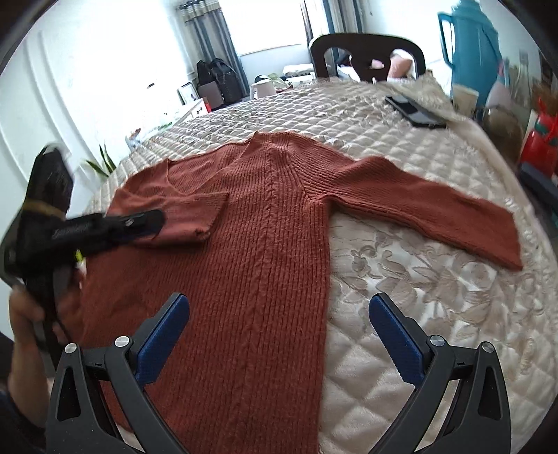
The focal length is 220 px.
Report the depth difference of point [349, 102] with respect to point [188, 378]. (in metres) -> Something like 0.265 metres.
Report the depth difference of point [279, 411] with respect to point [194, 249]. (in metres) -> Something like -0.101 metres.
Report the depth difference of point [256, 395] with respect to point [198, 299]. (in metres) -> Something like -0.055 metres.
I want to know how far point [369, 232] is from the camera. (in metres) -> Looks like 0.172 metres.
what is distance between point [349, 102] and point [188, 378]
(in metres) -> approx 0.517 metres
